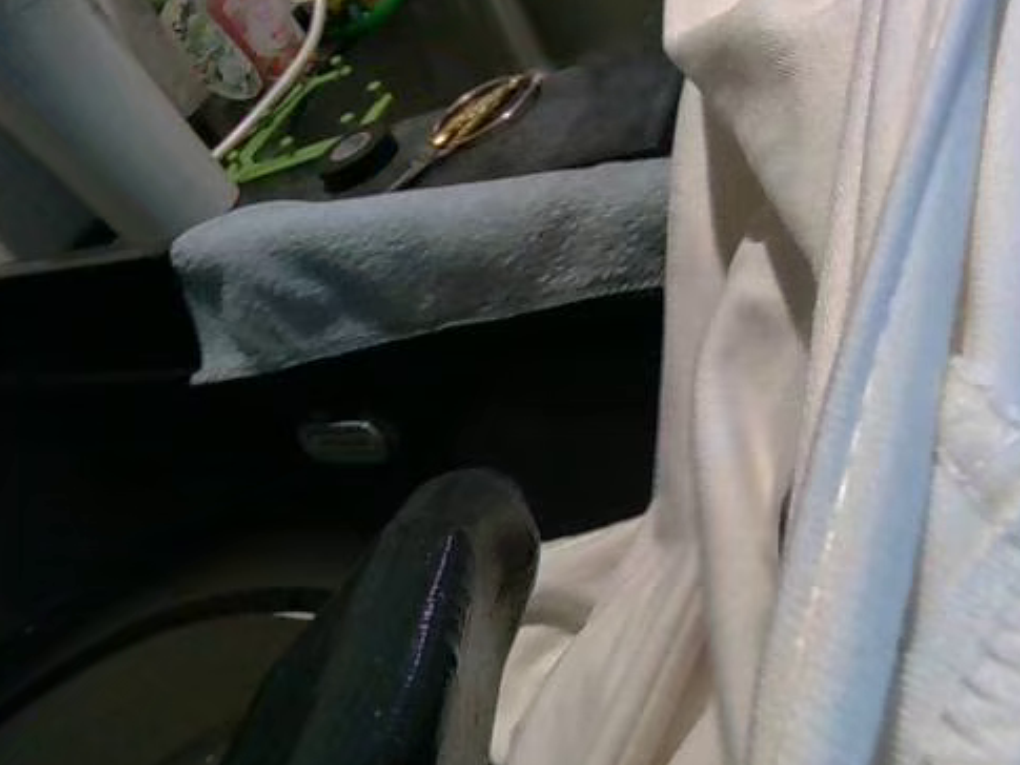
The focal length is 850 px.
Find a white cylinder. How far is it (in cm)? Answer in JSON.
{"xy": [32, 51], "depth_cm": 58.3}
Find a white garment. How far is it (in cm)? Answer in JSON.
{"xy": [835, 553], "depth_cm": 6.7}
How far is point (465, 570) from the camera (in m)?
0.074
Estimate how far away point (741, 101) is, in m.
0.129
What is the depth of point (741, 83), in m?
0.128
